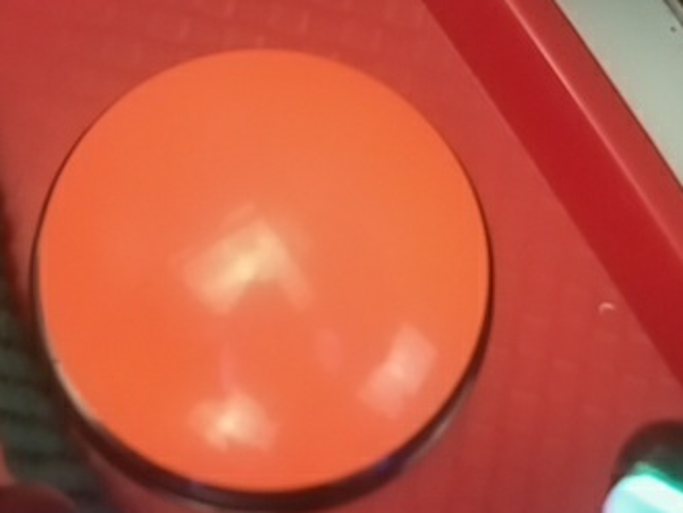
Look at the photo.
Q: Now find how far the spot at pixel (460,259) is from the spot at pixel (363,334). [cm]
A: 2.0
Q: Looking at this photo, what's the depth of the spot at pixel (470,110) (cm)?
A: 15.4
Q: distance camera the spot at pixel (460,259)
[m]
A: 0.111
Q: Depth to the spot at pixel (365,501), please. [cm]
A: 13.7
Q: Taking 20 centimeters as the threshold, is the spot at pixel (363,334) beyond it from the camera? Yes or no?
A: no
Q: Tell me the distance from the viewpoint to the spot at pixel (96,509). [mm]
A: 121
